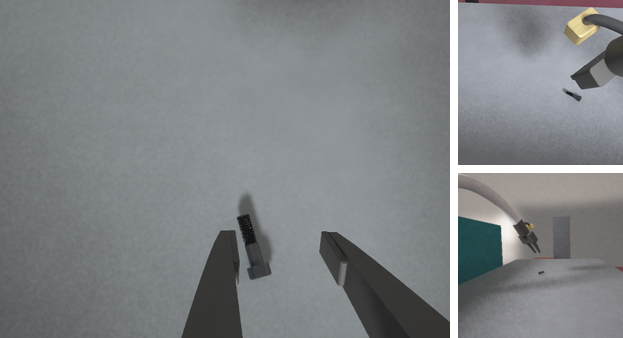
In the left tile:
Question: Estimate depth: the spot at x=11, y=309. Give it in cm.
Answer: That's 22.7 centimetres.

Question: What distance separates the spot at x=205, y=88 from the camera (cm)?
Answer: Depth: 29.6 centimetres.

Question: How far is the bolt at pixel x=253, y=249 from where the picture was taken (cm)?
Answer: Depth: 24.5 centimetres.

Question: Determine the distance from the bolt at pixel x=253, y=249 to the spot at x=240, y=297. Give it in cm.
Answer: Somewhere around 3.4 centimetres.

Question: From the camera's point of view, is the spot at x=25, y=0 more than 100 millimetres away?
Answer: Yes.

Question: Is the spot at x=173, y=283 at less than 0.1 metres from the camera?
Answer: No.

